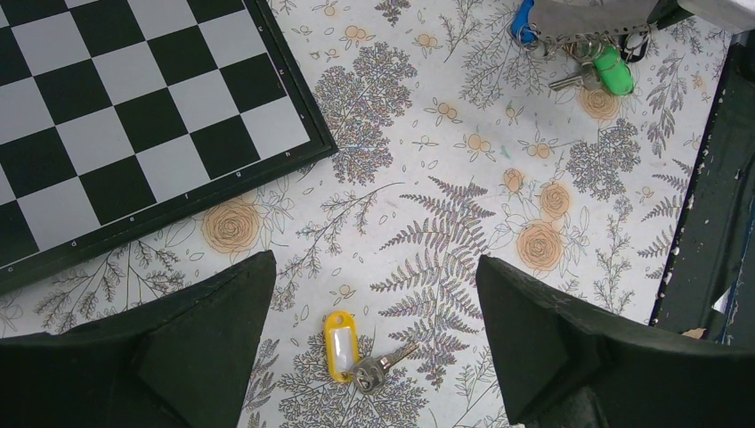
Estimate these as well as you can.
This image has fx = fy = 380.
Suppose a hand passes sideways just in front of the lens, blocking the blue-tagged key at (523, 35) earlier than the yellow-tagged key at (342, 348). From which side, right or left, did it enter? Right.
Would turning the camera right reduce the error in centring the blue-tagged key at (523, 35)? Yes.
To tow the green-tagged key at (609, 64) closer to the centre of the photo, which side of it should the rope be tied to, left or right? Left.
Moving leftward in the image from the green-tagged key at (609, 64), is the gripper heading away from or toward the yellow-tagged key at (342, 348)? Toward.
